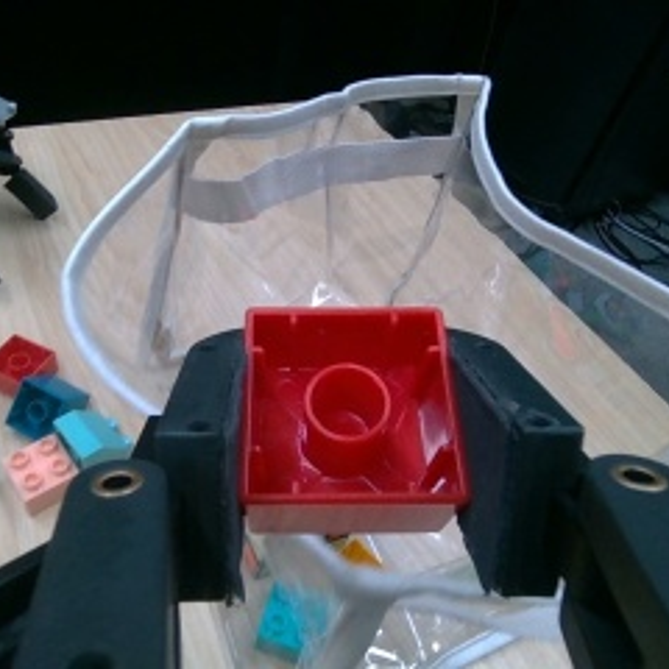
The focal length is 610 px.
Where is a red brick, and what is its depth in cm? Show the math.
Position in the image: (349, 419)
Opposite edges: (355, 308), (355, 531)
Span in the image = 531 - 308 = 223 px
Real span ≈ 3.5 cm
Distance = focal length · real span / span in the image = 610 · 3.5 / 223 = 9.6 cm
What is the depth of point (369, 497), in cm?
8.6
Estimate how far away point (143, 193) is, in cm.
22.5
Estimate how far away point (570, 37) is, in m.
1.415
